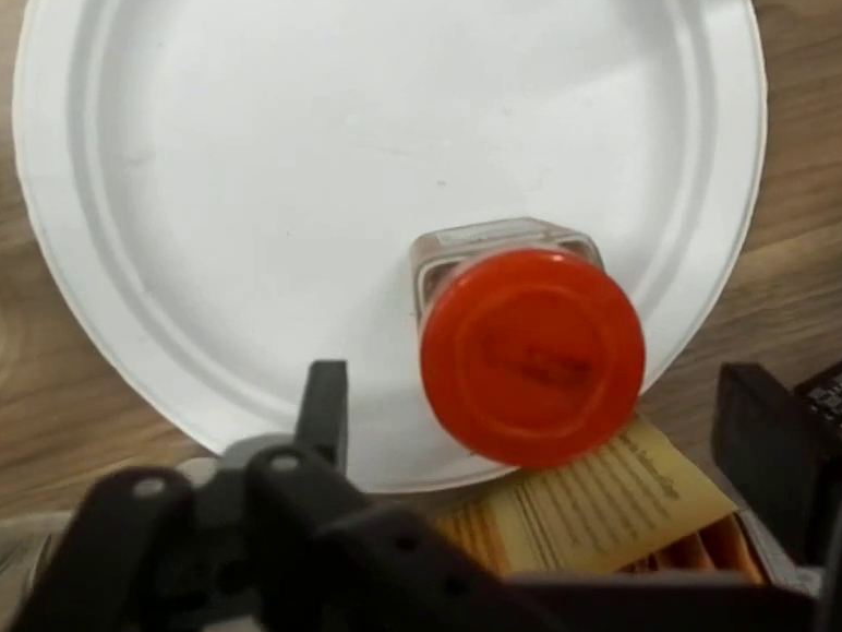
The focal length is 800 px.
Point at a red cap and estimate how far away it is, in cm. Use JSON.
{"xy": [532, 359], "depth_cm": 15.3}
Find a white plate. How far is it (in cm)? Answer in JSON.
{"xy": [383, 76], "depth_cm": 25.1}
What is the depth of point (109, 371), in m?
0.27
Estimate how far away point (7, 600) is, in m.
0.28
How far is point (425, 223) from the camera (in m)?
0.26
